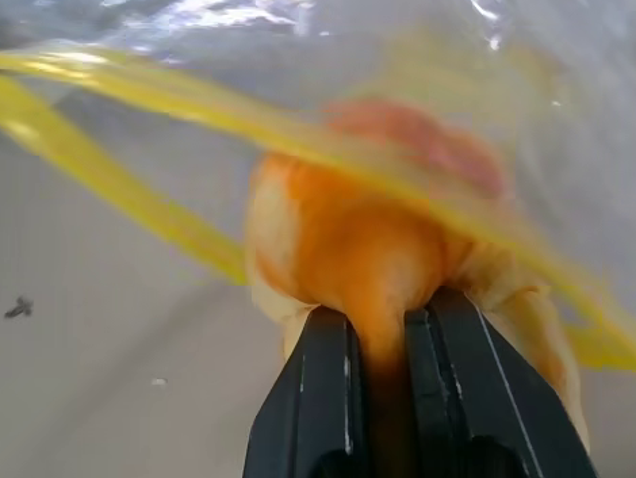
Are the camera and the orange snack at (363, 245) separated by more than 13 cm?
no
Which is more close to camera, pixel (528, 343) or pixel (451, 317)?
pixel (451, 317)
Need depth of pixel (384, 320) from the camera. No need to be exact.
7 cm
